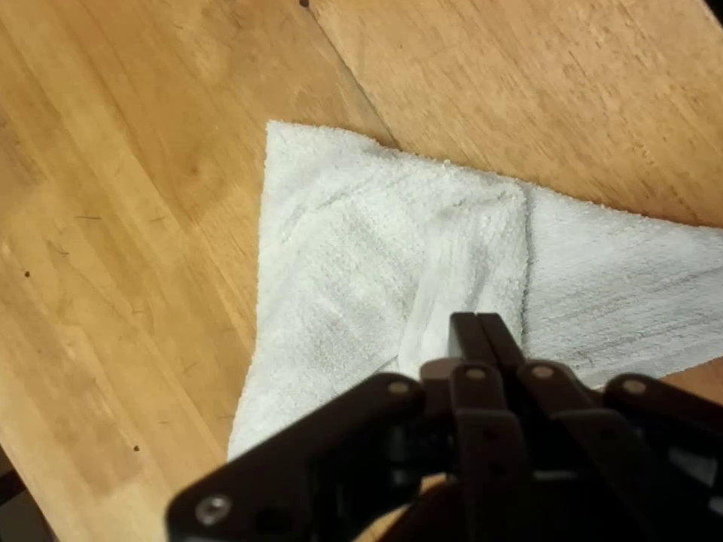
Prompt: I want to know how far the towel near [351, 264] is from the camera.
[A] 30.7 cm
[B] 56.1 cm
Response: A

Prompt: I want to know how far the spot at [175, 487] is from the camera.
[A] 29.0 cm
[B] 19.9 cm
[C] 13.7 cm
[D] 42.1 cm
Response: D

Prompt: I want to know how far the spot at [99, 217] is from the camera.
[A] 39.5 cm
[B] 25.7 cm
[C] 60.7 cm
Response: A

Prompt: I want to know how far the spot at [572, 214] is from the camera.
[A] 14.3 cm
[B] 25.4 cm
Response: B

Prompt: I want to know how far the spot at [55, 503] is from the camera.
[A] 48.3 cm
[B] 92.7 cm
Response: A

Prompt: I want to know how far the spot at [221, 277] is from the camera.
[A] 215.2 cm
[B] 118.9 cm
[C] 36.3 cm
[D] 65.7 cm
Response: C

